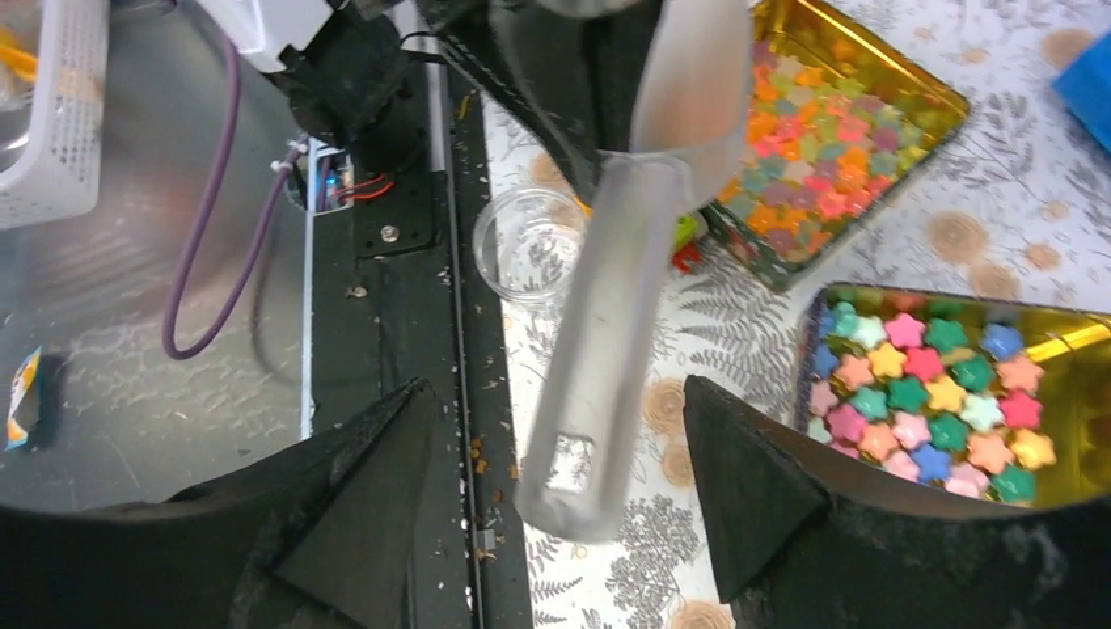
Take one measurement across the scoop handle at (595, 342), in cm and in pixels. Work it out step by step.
Real size ~ 2.4 cm
Endpoints: (557, 335), (649, 354)
Size in the image = sqrt((649 - 557)**2 + (354 - 335)**2) = 94 px
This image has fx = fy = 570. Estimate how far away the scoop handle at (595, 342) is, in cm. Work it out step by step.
Distance from the camera = focal length * real size / size in the image = 570 * 2.4 / 94 = 14.6 cm
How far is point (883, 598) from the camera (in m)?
0.058
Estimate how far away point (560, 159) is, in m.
0.191
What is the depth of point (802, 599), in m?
0.075
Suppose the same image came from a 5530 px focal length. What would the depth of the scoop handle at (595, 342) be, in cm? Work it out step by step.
Distance from the camera = focal length * real size / size in the image = 5530 * 2.4 / 94 = 141.2 cm
